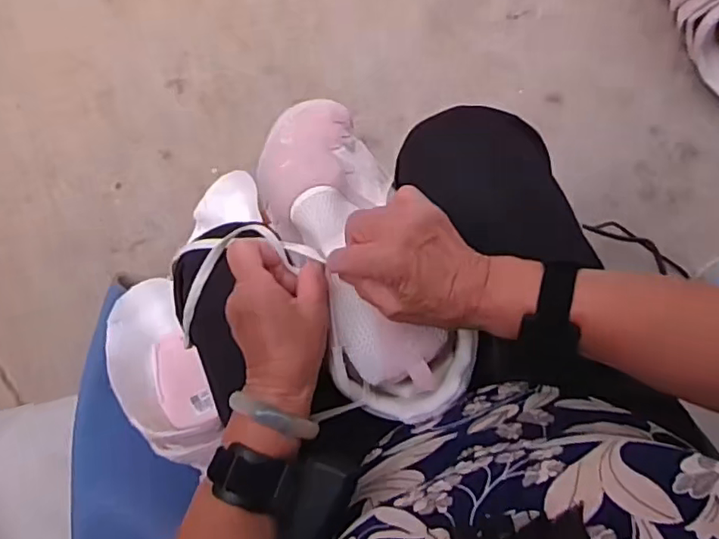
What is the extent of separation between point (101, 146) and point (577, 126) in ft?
2.44

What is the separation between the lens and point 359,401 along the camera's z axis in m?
0.48

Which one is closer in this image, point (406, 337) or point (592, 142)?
point (406, 337)

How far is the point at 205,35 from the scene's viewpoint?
0.98 m

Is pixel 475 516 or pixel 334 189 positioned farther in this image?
pixel 334 189

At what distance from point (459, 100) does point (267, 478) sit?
67.9cm

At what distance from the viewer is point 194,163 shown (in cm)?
97.5

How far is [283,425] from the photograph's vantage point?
1.335ft

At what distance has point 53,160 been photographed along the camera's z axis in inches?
38.77

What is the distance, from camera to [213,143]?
3.192 feet

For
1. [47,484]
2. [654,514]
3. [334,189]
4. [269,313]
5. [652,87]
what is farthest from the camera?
[47,484]

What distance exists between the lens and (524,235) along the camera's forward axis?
0.54 m

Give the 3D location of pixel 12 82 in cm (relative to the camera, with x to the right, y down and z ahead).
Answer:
(-58.4, -31.5, 101.7)

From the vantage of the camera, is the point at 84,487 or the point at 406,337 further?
the point at 84,487

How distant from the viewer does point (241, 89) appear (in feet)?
3.18

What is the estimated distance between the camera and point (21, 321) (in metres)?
1.00

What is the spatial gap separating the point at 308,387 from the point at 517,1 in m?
0.74

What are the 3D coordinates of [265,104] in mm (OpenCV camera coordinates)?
(-149, -261, 959)

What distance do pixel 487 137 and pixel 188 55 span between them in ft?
2.09

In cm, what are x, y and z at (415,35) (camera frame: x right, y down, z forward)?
(8.4, -35.5, 91.6)

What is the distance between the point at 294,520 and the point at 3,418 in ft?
2.68

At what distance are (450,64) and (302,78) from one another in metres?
0.23

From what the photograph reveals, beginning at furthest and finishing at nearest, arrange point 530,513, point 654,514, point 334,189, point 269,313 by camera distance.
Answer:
point 334,189
point 269,313
point 530,513
point 654,514
